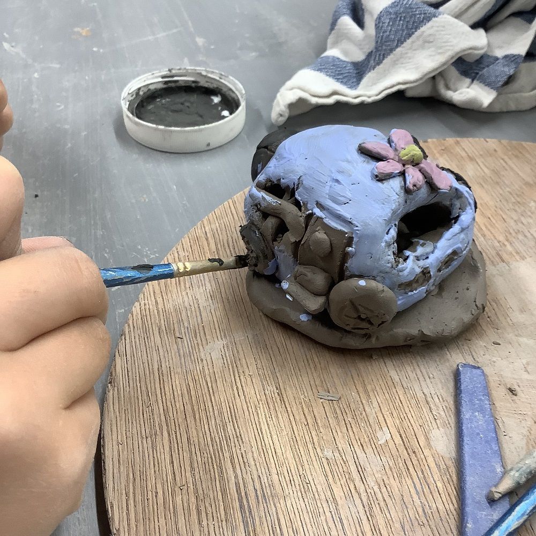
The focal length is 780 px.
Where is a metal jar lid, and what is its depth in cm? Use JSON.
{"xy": [183, 133], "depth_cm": 40.6}
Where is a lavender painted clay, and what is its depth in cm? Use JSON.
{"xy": [356, 235], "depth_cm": 27.0}
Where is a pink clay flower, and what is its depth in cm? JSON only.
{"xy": [405, 162], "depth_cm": 27.7}
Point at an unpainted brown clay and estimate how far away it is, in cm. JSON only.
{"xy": [406, 322], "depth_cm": 29.3}
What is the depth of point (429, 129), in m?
0.442
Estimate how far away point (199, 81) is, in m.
0.440
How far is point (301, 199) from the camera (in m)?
0.280
